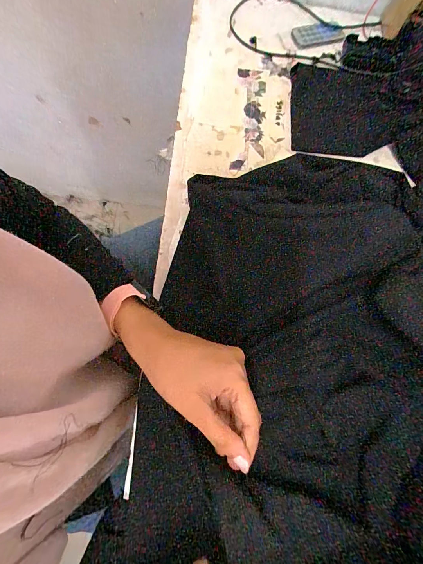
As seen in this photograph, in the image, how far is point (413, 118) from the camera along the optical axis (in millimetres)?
408

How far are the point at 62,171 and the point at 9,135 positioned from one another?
0.252ft

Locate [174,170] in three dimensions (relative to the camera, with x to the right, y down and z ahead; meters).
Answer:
(-0.050, -0.151, 0.387)

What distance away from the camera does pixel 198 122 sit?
40.4 centimetres

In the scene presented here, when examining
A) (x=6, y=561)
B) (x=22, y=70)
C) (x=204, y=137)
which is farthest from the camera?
(x=204, y=137)

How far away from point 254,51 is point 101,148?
0.898 ft

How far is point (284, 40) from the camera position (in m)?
0.434

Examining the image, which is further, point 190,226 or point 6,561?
point 190,226

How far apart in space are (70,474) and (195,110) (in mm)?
441

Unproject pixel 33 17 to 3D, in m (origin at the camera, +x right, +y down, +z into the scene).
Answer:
(-0.156, -0.232, 0.248)

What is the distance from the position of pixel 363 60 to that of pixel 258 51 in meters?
0.155

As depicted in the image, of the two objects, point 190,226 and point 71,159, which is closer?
point 190,226

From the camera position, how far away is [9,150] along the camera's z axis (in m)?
0.413

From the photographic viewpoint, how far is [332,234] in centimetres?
34.2

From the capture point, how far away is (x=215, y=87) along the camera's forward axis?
42.3 cm

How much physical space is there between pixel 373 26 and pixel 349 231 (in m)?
0.373

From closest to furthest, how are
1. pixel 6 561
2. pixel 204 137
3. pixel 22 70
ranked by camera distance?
pixel 6 561
pixel 22 70
pixel 204 137

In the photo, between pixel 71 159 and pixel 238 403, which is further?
pixel 71 159

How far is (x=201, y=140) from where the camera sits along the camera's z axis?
39.8cm

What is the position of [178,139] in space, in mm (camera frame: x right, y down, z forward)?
(-46, -197, 395)

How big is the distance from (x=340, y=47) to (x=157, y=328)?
1.623 ft

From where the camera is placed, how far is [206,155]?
0.394 meters

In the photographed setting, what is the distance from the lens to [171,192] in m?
0.380
